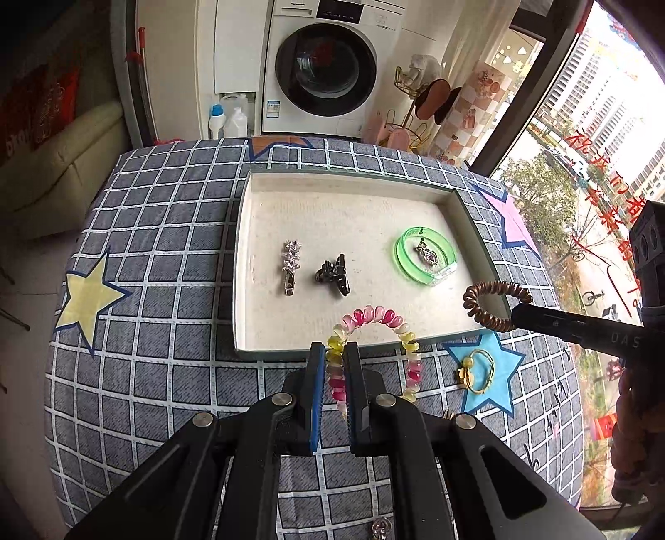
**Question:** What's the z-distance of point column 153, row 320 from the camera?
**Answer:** 0.201 m

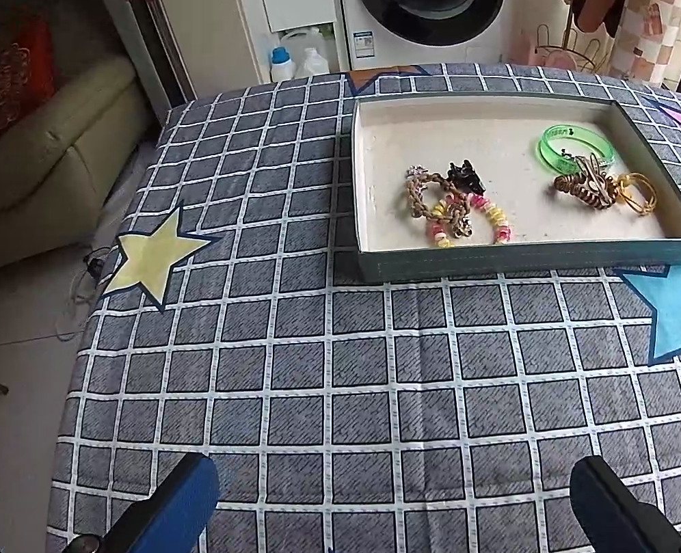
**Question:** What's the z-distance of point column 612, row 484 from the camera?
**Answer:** 0.075 m

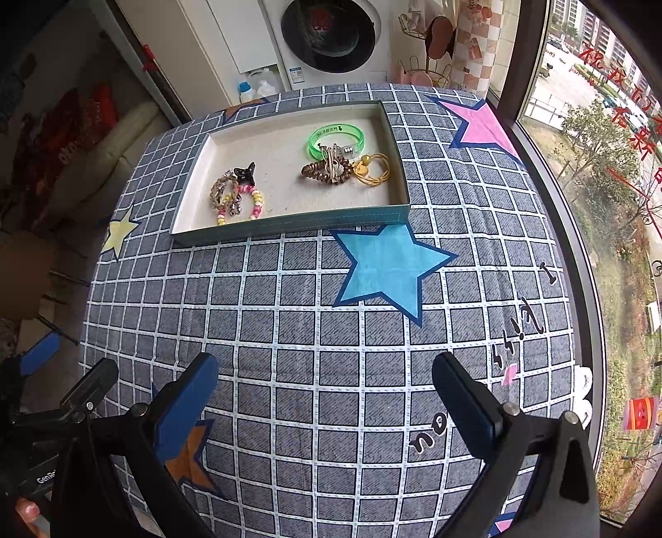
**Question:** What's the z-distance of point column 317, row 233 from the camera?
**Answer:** 0.280 m

